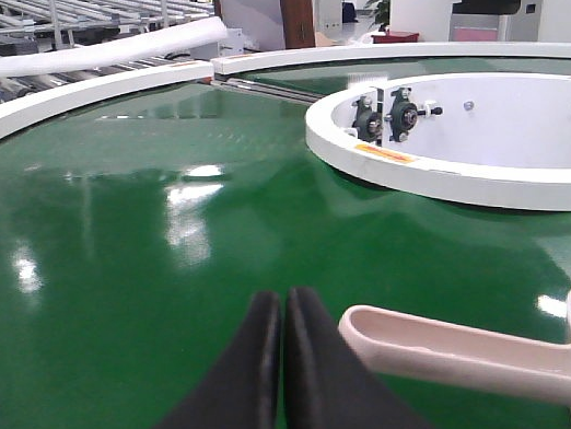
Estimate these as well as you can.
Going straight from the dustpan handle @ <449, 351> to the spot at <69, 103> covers 37.6 inches.
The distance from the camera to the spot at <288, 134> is 33.9 inches.
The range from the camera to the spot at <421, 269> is 18.5 inches.
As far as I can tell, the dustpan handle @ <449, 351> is 10.1 inches from the camera.
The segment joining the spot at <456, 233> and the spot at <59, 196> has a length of 17.7 inches.
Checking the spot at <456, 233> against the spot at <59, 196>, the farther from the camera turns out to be the spot at <59, 196>.
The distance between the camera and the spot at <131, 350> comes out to 15.0 inches.
